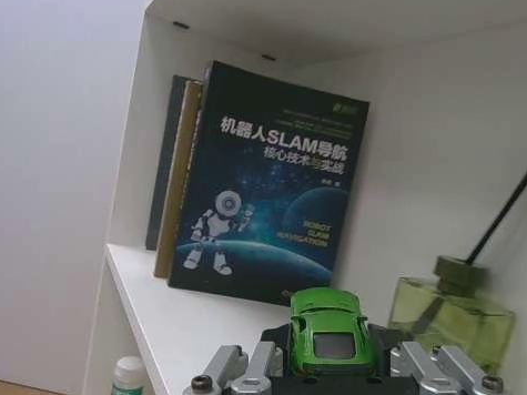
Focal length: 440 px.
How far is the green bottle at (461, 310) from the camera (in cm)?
36.0
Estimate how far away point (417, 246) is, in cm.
43.3
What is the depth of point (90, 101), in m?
1.83
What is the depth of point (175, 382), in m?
0.30
